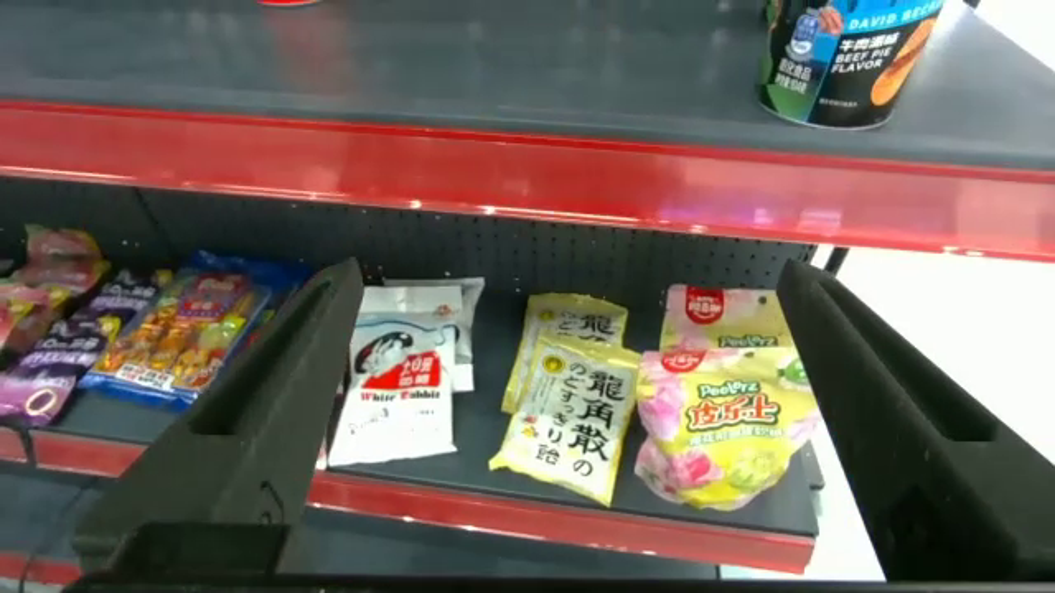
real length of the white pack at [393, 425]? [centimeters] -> 21.0
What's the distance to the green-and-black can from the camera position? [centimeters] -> 22.5
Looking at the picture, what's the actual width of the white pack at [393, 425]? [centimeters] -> 11.5
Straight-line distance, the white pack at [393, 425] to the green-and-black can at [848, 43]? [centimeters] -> 53.1
